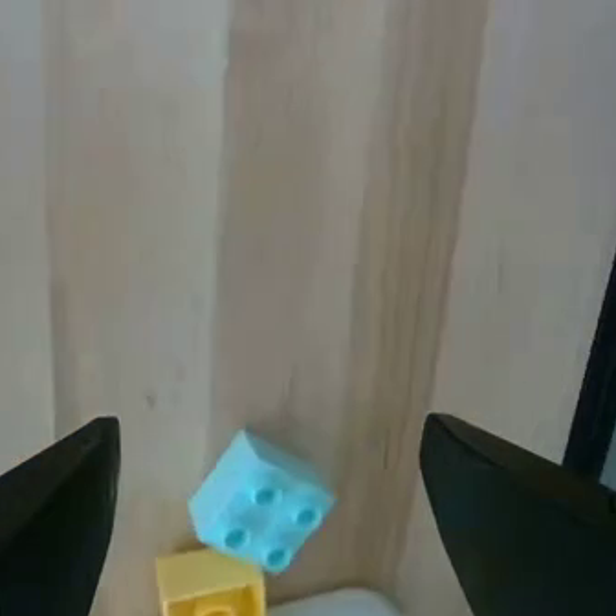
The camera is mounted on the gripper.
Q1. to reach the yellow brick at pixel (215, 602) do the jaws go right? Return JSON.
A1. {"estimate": false}

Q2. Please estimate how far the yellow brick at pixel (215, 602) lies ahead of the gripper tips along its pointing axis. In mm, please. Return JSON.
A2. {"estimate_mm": 50}

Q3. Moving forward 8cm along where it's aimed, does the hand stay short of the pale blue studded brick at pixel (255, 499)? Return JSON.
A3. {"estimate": false}

